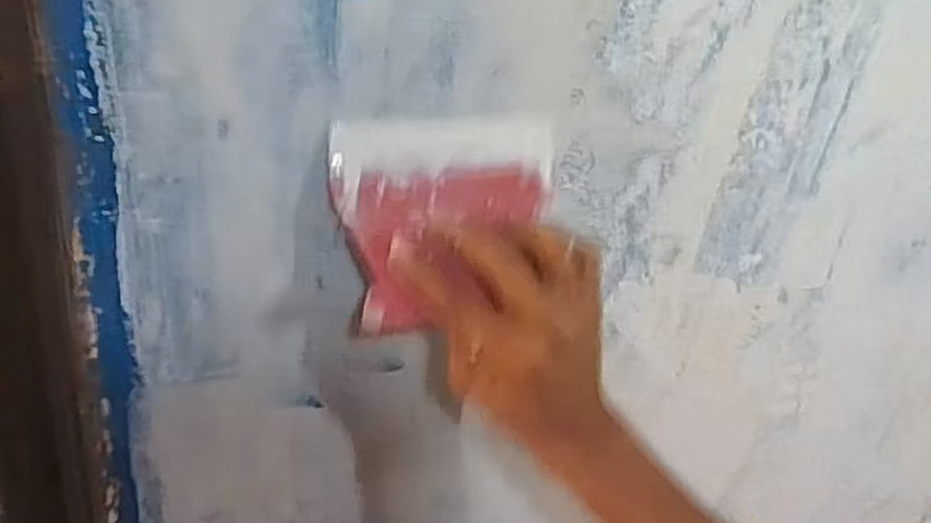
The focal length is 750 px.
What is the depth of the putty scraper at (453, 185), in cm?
40.4
